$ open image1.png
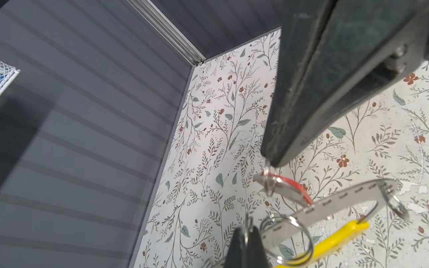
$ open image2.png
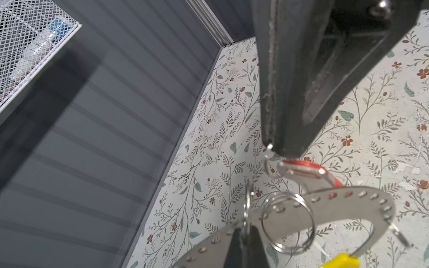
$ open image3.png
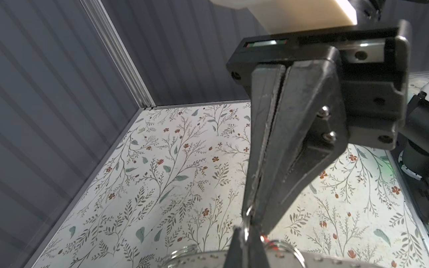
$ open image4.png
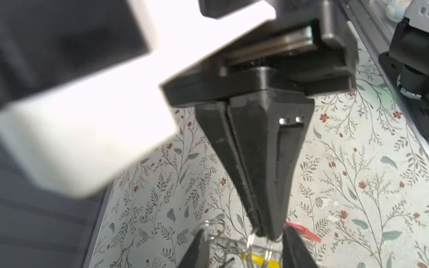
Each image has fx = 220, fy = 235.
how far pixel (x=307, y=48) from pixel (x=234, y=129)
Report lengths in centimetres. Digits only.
4.7
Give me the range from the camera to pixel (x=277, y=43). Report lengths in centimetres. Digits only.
9.0
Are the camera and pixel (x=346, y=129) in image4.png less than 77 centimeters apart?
Yes.
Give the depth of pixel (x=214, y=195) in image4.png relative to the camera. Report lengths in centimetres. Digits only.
49.4
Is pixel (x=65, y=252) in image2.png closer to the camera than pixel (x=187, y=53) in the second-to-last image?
Yes.
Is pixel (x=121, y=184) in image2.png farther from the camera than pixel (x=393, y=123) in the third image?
Yes.
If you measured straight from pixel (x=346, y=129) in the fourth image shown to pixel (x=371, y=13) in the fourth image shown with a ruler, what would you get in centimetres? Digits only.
32.7
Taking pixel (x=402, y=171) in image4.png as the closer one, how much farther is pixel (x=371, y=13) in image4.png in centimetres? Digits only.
16.4
